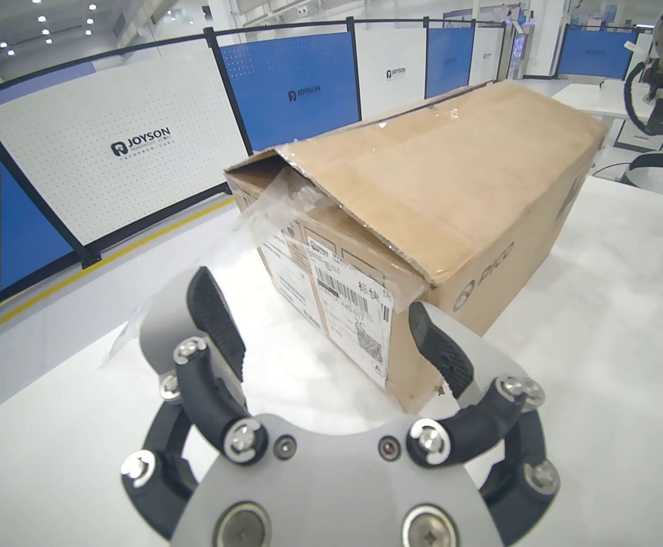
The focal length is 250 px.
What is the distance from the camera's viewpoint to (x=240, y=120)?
2092 mm

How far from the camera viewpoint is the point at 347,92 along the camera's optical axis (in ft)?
8.775

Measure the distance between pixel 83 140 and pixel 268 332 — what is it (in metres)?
2.207

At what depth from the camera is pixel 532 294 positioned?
0.281 metres

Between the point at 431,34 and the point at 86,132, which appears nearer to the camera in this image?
the point at 86,132

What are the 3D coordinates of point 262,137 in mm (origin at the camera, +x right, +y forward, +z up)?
(-723, 2286, 1279)

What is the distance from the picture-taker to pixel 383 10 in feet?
16.415

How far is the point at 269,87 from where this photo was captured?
2129mm

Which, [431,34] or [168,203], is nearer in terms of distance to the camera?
[168,203]

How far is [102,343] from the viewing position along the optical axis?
30.9 cm

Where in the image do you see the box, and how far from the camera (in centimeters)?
[439,206], 11.4 centimeters

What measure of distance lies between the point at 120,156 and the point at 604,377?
2494mm

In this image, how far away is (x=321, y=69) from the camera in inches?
93.12

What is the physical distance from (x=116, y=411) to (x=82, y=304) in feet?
5.771

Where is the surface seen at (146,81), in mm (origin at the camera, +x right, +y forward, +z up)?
(-1327, 1581, 1323)

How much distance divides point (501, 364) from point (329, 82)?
312.7 centimetres

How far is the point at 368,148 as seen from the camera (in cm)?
13.9

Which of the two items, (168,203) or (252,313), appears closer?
(252,313)
